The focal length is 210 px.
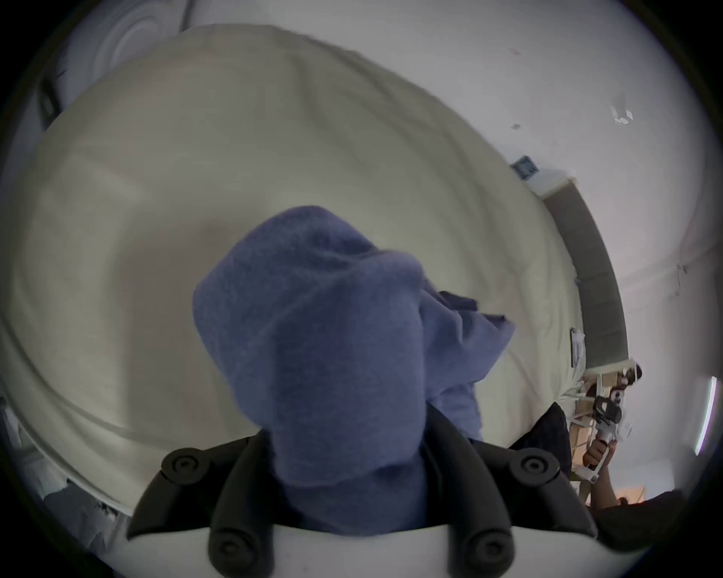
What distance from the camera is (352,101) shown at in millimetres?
210

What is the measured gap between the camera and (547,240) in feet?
1.594

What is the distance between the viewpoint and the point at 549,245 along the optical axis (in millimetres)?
470

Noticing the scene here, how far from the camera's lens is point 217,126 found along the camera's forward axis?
0.136 metres
